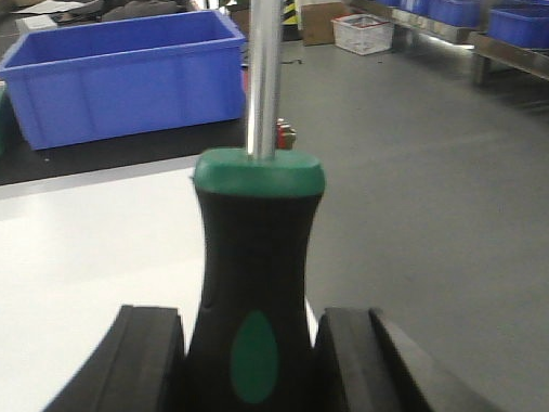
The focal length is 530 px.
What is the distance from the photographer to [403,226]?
2144 millimetres

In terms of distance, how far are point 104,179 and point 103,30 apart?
456 mm

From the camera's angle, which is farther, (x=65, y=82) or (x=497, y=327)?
(x=497, y=327)

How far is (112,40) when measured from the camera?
4.296ft

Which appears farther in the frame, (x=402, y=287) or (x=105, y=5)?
(x=105, y=5)

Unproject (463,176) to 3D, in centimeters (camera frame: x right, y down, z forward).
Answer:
(85.3, -13.4, 246.6)

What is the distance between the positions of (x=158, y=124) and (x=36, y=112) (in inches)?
9.33

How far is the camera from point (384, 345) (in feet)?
0.326

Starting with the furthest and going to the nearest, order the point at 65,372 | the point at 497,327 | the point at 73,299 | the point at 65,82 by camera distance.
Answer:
the point at 497,327, the point at 65,82, the point at 73,299, the point at 65,372

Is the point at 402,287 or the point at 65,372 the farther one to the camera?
the point at 402,287

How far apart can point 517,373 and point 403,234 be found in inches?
28.22

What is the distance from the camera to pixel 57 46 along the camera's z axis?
128.5cm

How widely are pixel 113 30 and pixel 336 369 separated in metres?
1.348

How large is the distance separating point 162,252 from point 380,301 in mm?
1106

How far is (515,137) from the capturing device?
2.797 m

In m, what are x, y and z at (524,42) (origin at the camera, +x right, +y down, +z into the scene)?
(1.312, -0.858, 2.894)

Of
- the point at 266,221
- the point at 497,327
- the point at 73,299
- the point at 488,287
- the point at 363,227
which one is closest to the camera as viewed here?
the point at 266,221

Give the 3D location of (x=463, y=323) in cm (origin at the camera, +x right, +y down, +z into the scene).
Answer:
(57.1, 35.6, 165.6)

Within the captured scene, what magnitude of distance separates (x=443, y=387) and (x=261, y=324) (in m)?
0.033

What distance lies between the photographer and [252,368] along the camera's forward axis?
9.9 cm

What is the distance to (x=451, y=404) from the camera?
0.079 m

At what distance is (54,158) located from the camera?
107.6 centimetres

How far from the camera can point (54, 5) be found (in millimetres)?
2687
